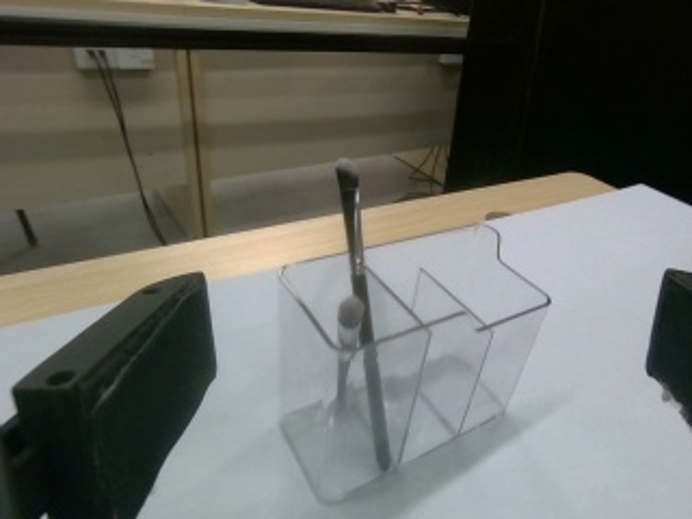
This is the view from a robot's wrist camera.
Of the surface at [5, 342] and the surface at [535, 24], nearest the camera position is the surface at [5, 342].
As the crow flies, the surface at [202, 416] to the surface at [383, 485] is 0.11m.
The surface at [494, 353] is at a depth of 0.23m.
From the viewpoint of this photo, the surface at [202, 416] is 0.26m away.
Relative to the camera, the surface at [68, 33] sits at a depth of 0.83m.
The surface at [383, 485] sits 0.24m from the camera.
